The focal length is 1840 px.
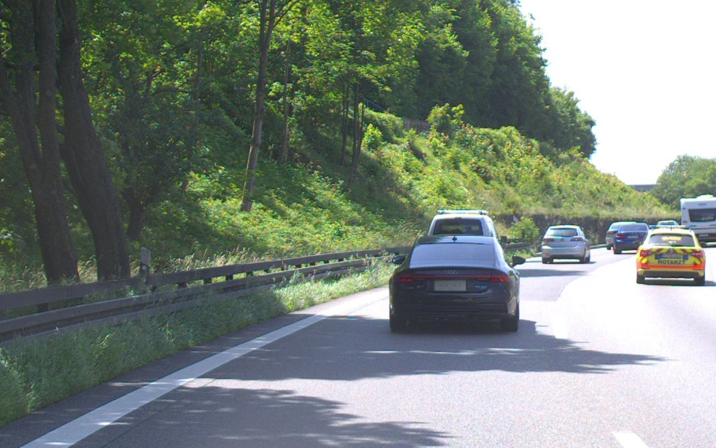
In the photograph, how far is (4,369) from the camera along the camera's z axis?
14495 mm

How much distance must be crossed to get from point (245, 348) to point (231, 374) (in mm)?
3776

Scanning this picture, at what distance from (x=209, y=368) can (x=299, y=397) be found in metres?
3.48

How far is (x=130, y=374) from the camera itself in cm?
1851

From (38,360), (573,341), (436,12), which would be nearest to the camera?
(38,360)

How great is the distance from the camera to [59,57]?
27.3m

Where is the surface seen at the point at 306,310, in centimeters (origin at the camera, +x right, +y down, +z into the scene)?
(-92, 153, 3281)

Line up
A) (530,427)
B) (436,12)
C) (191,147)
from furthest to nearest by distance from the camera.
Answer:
(436,12) → (191,147) → (530,427)

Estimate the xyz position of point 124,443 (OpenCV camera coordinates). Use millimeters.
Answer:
(-1641, 1532, 12900)

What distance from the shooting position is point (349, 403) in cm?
1602

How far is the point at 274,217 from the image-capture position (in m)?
64.4

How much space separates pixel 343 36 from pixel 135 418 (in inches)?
2066

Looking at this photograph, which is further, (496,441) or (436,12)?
(436,12)

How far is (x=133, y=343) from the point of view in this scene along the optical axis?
19320mm

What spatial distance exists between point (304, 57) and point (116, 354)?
184 feet

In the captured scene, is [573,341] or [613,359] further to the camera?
[573,341]

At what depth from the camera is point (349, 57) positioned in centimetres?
6725

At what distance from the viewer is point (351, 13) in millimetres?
80066

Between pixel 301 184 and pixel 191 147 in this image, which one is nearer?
pixel 191 147

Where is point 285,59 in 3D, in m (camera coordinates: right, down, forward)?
(-2.57, -5.80, 65.31)

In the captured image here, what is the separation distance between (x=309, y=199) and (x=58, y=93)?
42.6m

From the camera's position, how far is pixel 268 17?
78437 mm

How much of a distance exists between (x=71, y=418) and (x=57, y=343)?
173 cm
